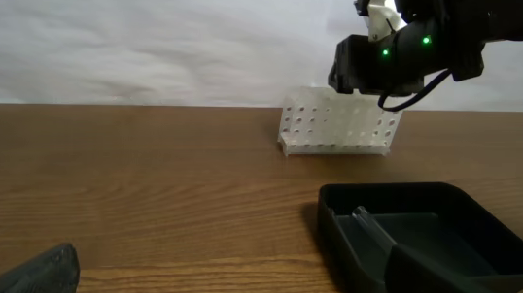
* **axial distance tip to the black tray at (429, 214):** 247mm
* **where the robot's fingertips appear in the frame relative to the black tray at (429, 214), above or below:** below
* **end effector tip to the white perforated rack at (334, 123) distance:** 422mm
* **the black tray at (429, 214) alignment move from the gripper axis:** 241mm to the right, 173mm down
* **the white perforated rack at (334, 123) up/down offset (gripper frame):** 106mm down
